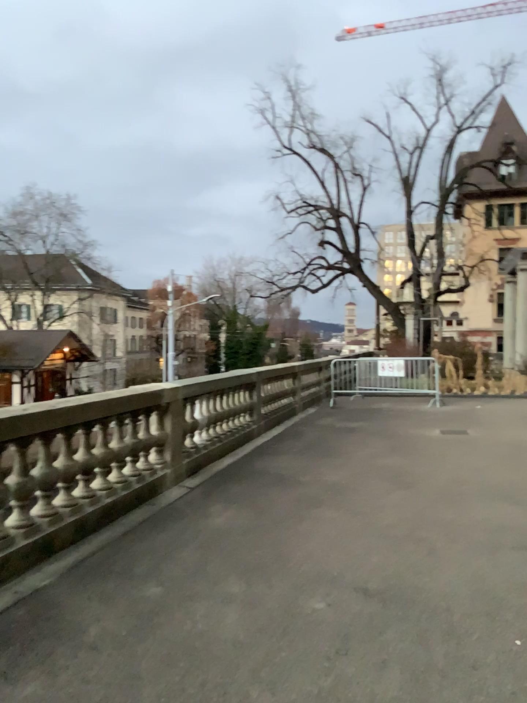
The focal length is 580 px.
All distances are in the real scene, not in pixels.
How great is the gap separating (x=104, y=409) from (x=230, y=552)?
1579 mm

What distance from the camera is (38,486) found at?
412 centimetres

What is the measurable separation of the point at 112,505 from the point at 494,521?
3098mm

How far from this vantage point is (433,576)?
11.9 ft

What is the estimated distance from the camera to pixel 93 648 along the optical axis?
2.87m

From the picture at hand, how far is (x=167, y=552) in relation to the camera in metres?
4.15

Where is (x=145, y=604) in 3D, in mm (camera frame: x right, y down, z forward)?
(-672, 1495, 3340)

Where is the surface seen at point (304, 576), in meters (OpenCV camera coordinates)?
(0.27, 1.48, 3.69)

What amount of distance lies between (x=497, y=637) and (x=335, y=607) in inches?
33.3

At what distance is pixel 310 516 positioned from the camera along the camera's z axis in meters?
4.94

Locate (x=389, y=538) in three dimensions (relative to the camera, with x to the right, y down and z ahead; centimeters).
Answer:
(95, 145, 434)

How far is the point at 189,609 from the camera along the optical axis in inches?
129

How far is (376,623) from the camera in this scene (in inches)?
120

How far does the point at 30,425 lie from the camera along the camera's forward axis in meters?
3.95

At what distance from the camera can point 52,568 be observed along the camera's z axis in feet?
12.5
